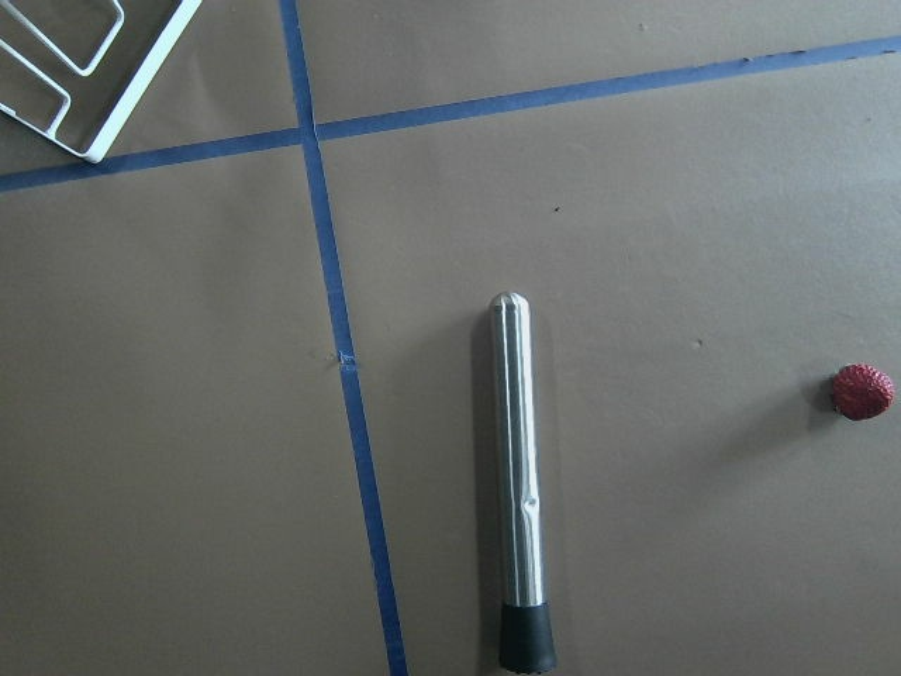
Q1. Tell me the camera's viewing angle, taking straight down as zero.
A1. 3°

